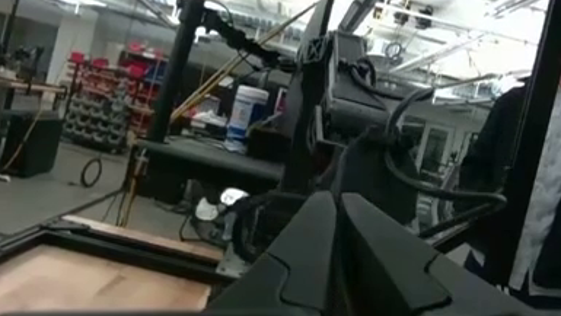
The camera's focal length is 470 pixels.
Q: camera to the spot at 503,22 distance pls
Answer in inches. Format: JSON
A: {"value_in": 180.2}
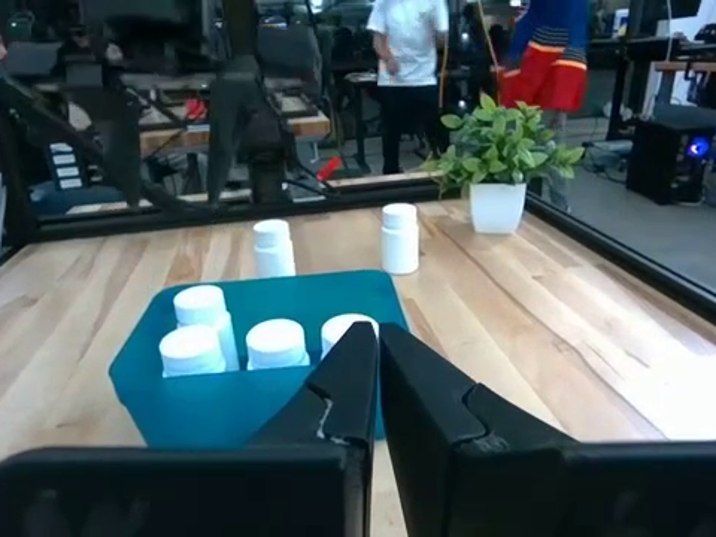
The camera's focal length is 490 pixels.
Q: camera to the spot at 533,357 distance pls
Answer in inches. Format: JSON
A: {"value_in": 15.4}
